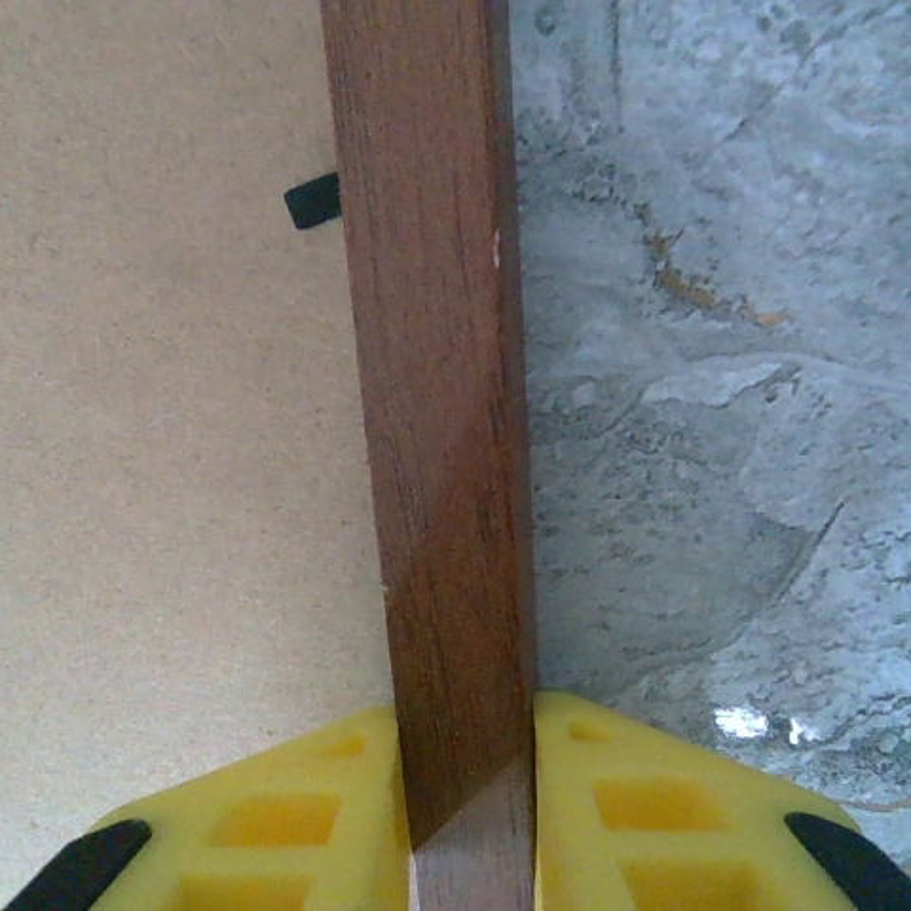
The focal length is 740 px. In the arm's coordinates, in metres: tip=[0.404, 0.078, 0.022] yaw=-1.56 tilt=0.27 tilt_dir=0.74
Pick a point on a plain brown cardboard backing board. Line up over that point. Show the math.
Plain brown cardboard backing board: at (116, 570)
Spot straight below the gripper: (466, 737)
Gap right in the image ≈ -0.050 m
Gap up in the image ≈ 0.018 m
Image right, in the arm's axes = (cos(yaw), sin(yaw)) = (cos(-1.56), sin(-1.56)) = (0.011, -1.000)
Image up, in the arm's axes = (-sin(yaw), cos(yaw)) = (1.000, 0.011)
Move = gap right × image right + gap up × image up = -0.050 × (0.011, -1.000) + 0.018 × (1.000, 0.011) = (0.017, 0.050) m
Target = tip + move = (0.404, 0.078) + (0.017, 0.050) = (0.421, 0.128) m
Length of the move = √(0.017² + 0.050²) = 0.053 m
Already lined up (within 0.02 m)? 0.053 ≥ 0.02, so no
